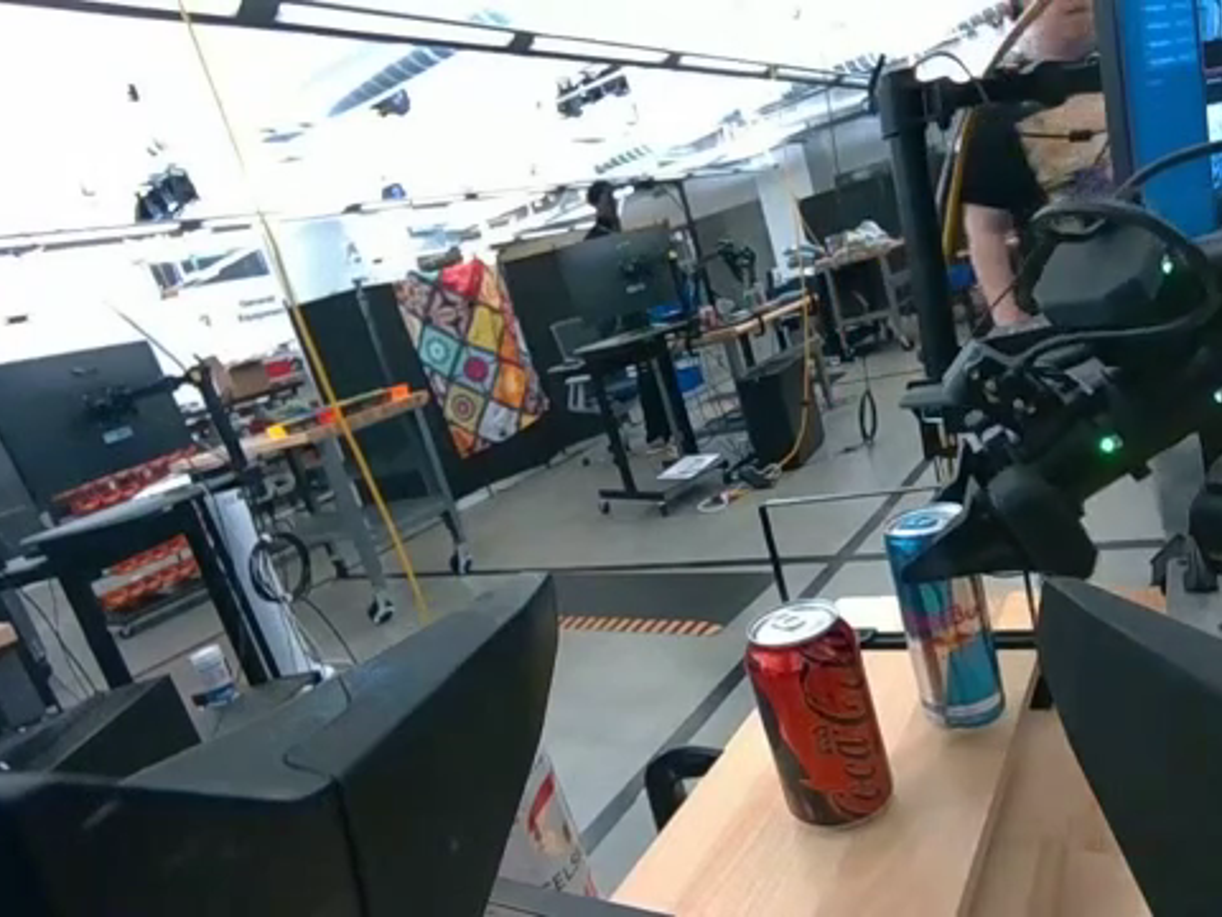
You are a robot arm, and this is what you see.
If I flick the red cola can near <815, 711> sideways toward whichever left-or-right border of the image is farthest, does it go left or right?
left
If you faced the camera, which of your ears, right or left, would be nearer to the red cola can near <815, 711>?
left
